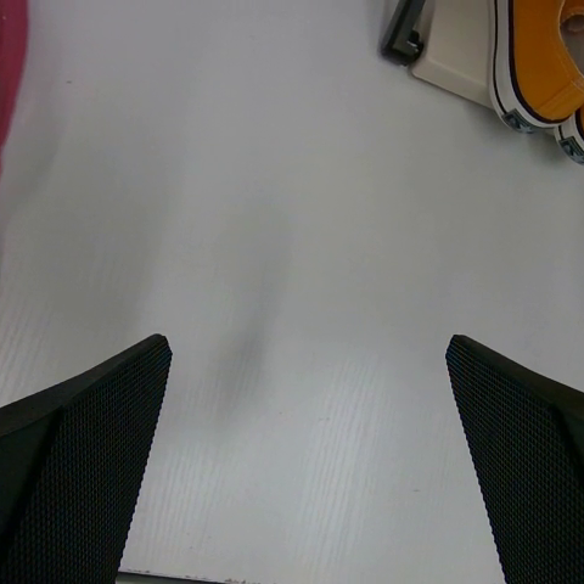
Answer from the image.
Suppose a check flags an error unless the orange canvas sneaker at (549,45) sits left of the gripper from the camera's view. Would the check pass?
no

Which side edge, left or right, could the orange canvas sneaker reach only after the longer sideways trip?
left

